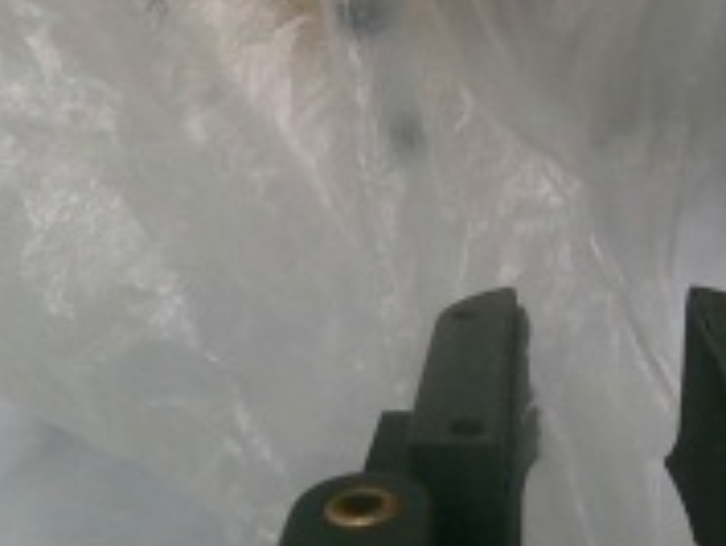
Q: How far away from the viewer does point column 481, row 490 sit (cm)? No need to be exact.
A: about 7 cm
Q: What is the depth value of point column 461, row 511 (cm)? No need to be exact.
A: about 7 cm
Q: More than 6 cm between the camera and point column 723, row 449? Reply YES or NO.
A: YES
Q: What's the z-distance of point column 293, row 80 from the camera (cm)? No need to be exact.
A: about 15 cm
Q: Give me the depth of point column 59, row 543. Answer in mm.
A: about 164 mm
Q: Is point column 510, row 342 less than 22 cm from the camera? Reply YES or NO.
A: YES
